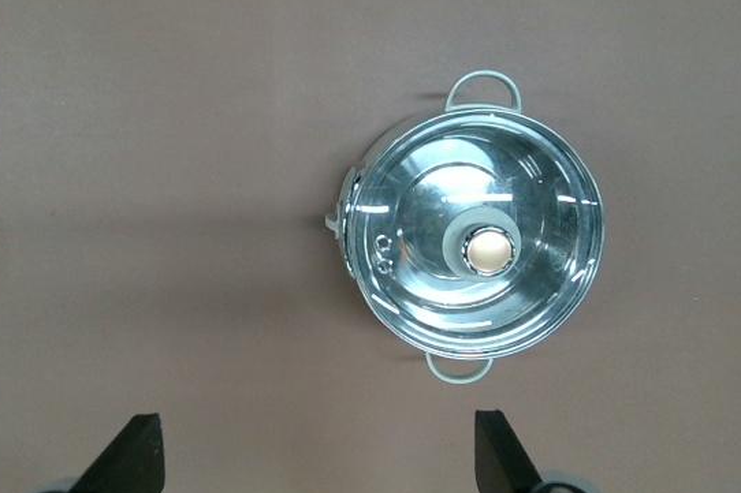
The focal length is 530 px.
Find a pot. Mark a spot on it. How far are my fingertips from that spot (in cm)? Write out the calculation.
Where the fingertips would meet: pixel (319, 421), depth ~ 16.4 cm
Pot: pixel (475, 245), depth ~ 45.1 cm
Ahead = object depth - fingertip depth = 45.1 - 16.4 = 28.7 cm
Right of the fingertips ~ 11.3 cm
Down from the fingertips ~ -4.6 cm
Straight-line distance = sqrt(ahead**2 + right**2 + down**2) = sqrt(28.7**2 + 11.3**2 + (-4.6)**2) = 31.2 cm
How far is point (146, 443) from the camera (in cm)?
13.7
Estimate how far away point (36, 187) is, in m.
0.621
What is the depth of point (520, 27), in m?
0.592
